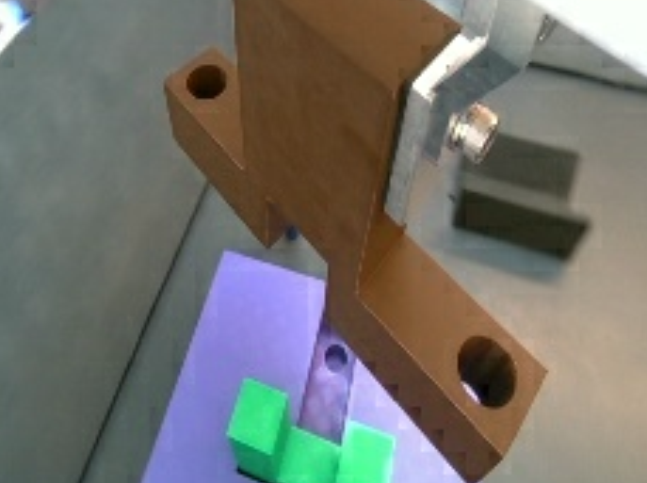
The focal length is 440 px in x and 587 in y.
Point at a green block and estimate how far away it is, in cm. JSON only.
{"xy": [365, 473], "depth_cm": 26.0}
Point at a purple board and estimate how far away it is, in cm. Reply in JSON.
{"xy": [258, 320], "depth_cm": 37.0}
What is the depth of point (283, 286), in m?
0.384
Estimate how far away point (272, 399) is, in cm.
28.5
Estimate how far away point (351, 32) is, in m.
0.123
